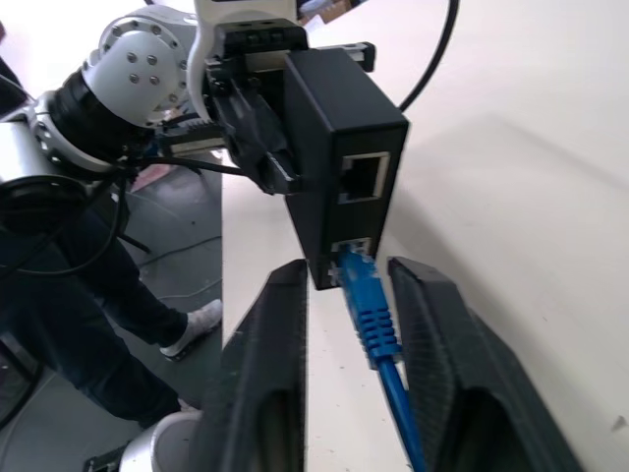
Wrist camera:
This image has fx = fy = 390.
Prompt: distance from camera to pixel (601, 437) (millimeters)? Just the number.
Response: 144

Prompt: What's the distance to pixel (411, 237) from the camera position (millimeters)? Just the number.
Response: 242

Prompt: what depth is pixel (331, 139) at
Report lengths in millimeters. Just the number.
Response: 90

Prompt: Say how much deeper pixel (120, 43) sits than pixel (202, 40). Report lengths in millimeters. Just the number.
Response: 32

Prompt: Answer this for the image: pixel (231, 74) closer to the camera than pixel (34, 326)?
Response: yes

Prompt: Could you work out the distance between pixel (231, 74) and pixel (120, 43) (millimeters)? Just the number.
Response: 84

Prompt: Measure the straight-line distance from pixel (601, 437) to pixel (202, 40). Report lengths in millimeters. Just the number.
Response: 223

